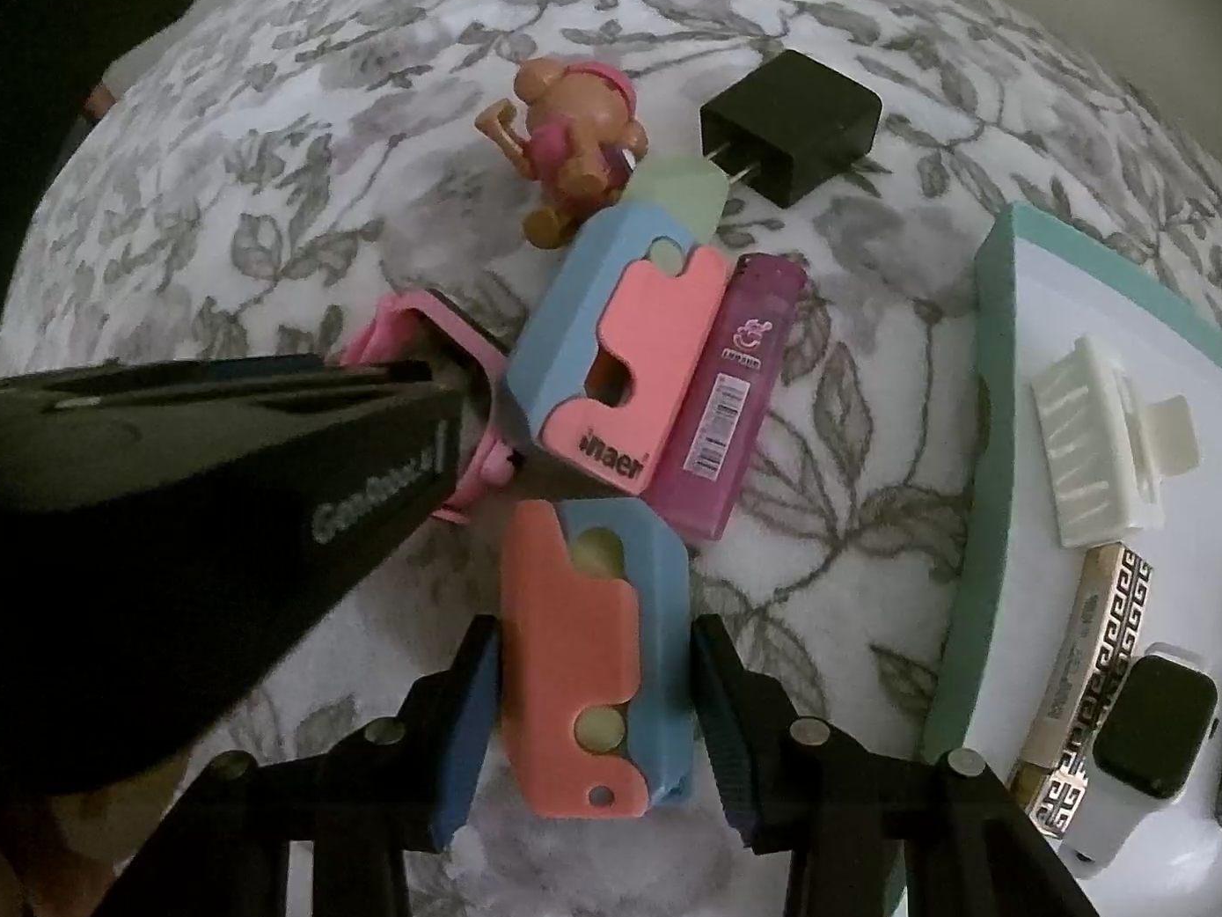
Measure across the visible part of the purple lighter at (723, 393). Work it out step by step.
Physical size ≈ 1.9 cm
Edge pixels: (690, 380), (764, 410)
Apparent size = √((764 - 690)² + (410 - 380)²) = 80 px
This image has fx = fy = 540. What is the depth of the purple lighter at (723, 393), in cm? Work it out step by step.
Depth = focal length · physical size / apparent size = 540 · 1.9 / 80 = 12.8 cm
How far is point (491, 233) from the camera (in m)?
0.157
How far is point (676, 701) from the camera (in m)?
0.102
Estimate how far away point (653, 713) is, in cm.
9.9
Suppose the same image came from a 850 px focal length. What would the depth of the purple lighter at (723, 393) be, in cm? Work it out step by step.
Depth = focal length · physical size / apparent size = 850 · 1.9 / 80 = 20.2 cm
